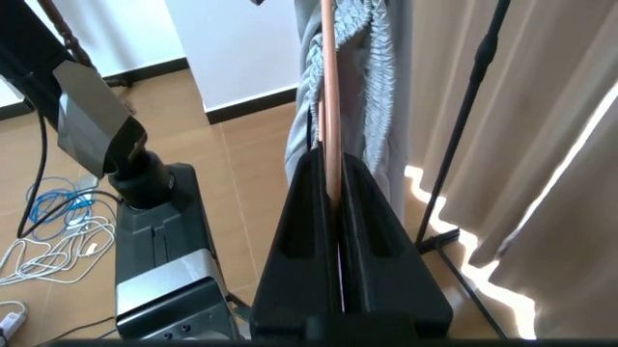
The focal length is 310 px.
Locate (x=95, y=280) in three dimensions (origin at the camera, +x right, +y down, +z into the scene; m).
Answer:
(-0.849, 0.425, 1.255)

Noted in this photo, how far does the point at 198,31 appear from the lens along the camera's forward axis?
1.576m

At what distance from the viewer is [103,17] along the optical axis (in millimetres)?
1945

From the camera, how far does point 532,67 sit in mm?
659

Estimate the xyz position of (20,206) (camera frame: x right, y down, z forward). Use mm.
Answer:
(-1471, 165, 1605)

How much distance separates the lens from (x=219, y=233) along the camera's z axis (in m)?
1.371

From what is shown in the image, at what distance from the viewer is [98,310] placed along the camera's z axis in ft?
3.838

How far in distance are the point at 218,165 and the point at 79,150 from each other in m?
1.237

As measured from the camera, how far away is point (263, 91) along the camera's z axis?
1.969m

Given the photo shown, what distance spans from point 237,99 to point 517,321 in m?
1.713

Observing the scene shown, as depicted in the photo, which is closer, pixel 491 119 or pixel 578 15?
pixel 578 15

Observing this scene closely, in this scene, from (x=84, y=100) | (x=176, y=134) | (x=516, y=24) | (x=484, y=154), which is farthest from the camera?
(x=176, y=134)

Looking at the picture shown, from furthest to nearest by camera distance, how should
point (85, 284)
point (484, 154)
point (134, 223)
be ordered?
point (85, 284)
point (484, 154)
point (134, 223)

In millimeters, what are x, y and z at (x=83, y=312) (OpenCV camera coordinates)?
(-839, 522, 1174)

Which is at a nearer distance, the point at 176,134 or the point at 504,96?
the point at 504,96

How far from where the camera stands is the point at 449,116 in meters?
0.966

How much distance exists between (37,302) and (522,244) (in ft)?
5.767

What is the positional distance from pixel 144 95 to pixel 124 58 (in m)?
0.279

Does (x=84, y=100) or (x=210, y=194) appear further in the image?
(x=210, y=194)

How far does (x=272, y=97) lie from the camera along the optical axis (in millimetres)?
1967

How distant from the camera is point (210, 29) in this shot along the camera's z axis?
1592 mm

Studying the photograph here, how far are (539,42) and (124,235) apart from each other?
85.9 centimetres

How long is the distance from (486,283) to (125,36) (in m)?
2.439
